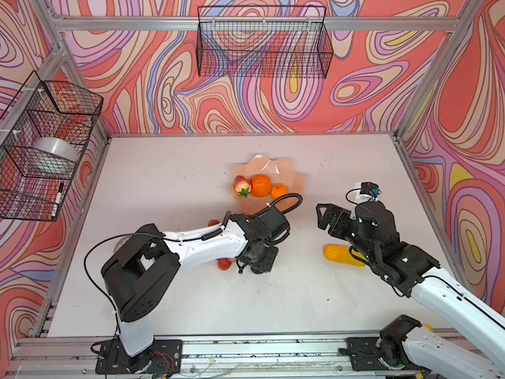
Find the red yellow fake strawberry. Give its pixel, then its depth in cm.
(241, 185), 98.7 cm
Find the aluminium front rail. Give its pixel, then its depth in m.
(290, 356), 0.759 m
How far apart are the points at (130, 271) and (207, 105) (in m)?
0.798
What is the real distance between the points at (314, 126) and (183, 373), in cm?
94.9
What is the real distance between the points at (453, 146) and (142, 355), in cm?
103.6
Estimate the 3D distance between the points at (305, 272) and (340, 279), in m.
0.098
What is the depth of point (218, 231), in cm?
57.2
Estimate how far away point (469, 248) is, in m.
0.903
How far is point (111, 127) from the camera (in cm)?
124.6
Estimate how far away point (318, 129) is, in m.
1.278
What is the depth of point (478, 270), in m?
0.872
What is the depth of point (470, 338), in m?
0.479
